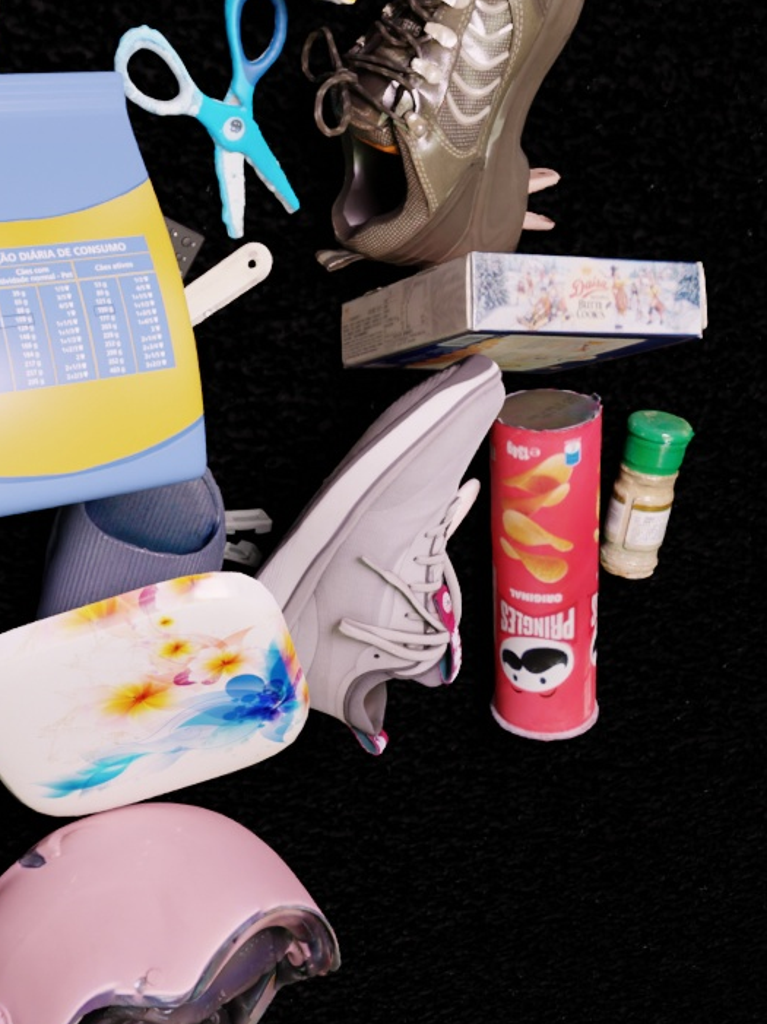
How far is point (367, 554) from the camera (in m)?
0.711
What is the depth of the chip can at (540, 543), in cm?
87.6
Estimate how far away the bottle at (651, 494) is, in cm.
89.7
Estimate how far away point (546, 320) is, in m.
0.720
